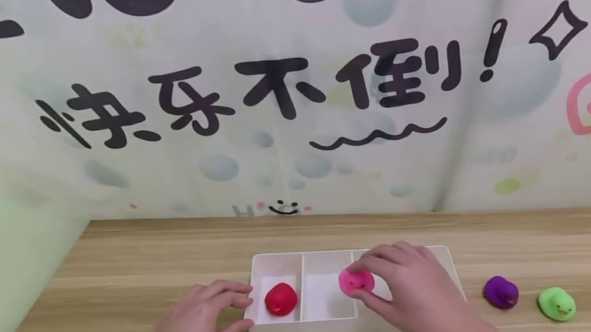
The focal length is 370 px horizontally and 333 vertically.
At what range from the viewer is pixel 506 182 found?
62.1 cm

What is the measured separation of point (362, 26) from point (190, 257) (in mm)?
485

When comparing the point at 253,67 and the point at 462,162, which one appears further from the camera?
the point at 462,162

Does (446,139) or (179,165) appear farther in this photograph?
(179,165)

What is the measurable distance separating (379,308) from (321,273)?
187 mm

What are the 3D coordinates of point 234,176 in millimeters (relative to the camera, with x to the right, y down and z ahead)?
(-97, 19, 618)

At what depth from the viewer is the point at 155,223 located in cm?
73.1

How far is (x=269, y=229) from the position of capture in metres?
0.681

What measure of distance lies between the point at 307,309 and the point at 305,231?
0.164 metres

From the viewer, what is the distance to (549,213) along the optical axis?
2.134 ft

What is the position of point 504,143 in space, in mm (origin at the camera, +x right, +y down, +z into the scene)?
(335, -39, 557)

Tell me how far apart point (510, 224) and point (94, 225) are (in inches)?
30.69

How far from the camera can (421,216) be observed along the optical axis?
676mm

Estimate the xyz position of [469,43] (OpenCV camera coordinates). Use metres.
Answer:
(0.210, -0.164, 0.429)

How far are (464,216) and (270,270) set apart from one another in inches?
14.88

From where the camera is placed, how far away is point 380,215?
689mm

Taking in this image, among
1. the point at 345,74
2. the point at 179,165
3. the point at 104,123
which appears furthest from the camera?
the point at 179,165

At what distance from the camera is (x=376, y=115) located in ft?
1.664

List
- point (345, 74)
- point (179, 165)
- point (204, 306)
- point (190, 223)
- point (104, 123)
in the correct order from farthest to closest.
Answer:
point (190, 223) > point (179, 165) > point (104, 123) > point (345, 74) > point (204, 306)

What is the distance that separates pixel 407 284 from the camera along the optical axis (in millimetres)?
364

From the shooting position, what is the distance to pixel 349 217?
0.689 metres

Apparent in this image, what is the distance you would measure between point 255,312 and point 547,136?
542 millimetres

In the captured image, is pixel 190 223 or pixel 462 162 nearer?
pixel 462 162
